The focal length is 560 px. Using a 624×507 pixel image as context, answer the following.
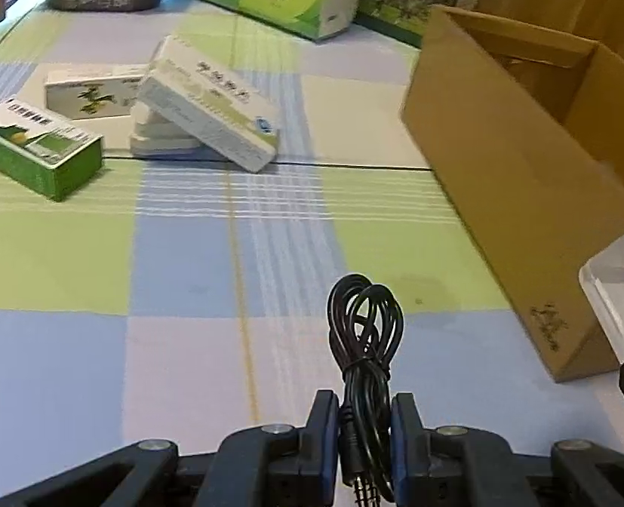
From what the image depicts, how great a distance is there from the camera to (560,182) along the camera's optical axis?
0.328m

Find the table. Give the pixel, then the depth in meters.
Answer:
(40,332), 0.302 meters

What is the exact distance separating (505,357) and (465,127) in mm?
192

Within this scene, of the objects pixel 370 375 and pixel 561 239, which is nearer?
pixel 370 375

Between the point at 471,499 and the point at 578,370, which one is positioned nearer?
the point at 471,499

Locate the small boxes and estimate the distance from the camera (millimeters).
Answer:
(36, 155), 378 millimeters

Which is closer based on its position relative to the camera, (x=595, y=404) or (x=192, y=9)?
(x=595, y=404)

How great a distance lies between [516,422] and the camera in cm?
31.2

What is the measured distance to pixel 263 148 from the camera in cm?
44.5

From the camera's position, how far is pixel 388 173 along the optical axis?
19.41 inches

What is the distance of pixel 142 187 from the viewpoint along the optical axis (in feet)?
1.378

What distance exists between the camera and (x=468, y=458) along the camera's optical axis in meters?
0.090

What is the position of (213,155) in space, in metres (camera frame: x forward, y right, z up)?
(0.468, -0.084, 0.082)

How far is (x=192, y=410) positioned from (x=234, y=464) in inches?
8.22

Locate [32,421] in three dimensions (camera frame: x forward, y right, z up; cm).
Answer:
(26.0, -14.7, -8.5)

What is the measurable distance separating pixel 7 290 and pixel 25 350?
5.2cm

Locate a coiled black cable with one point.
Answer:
(366,347)

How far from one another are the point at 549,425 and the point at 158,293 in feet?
0.839

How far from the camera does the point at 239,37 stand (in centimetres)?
66.3

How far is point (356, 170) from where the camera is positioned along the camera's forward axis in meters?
0.487
